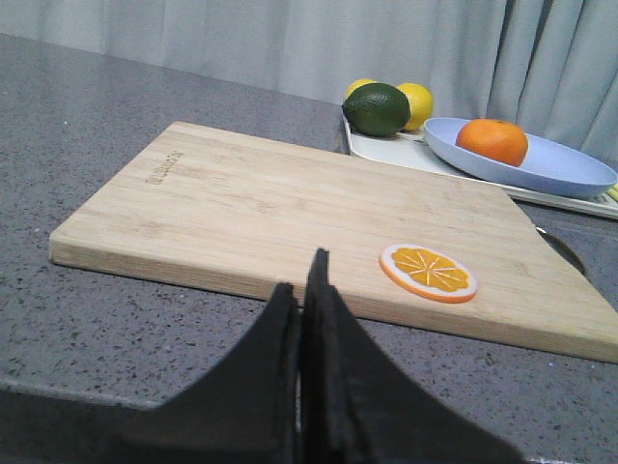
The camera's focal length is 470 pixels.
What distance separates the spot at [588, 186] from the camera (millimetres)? 493 millimetres
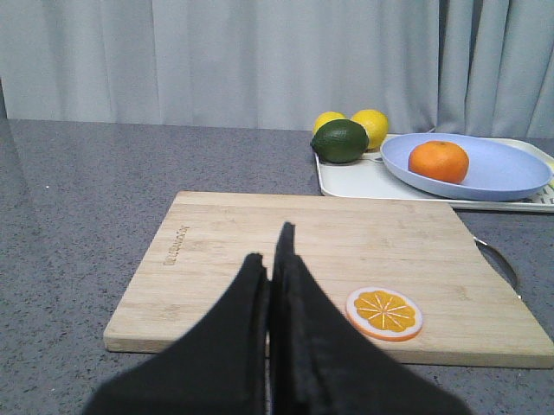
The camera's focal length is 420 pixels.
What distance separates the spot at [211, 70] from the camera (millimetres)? 788 millimetres
